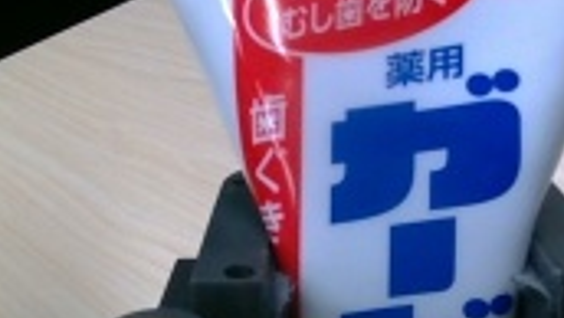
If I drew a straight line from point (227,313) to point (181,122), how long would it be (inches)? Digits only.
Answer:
15
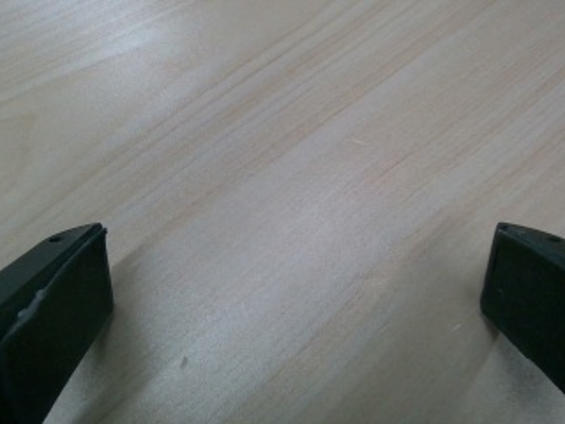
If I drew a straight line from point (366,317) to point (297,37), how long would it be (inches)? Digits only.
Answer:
4
